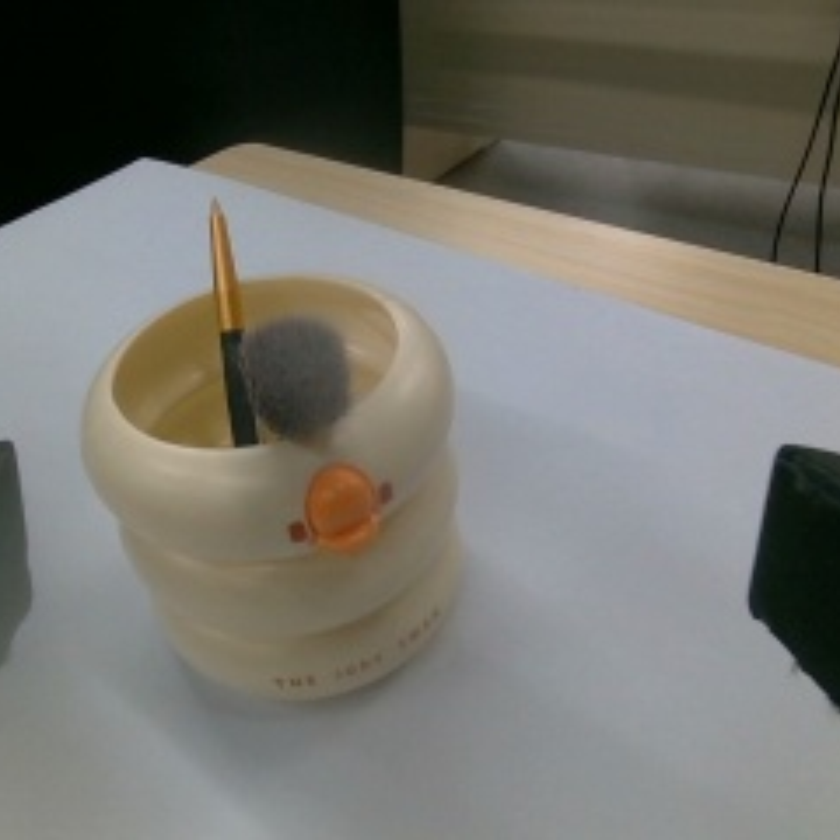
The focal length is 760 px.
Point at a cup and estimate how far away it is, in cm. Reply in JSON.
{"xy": [299, 603], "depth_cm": 19.6}
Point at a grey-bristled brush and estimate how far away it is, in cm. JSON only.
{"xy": [295, 365], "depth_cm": 15.3}
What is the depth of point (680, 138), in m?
1.376
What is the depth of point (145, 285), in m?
0.451
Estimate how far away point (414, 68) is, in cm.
167.7
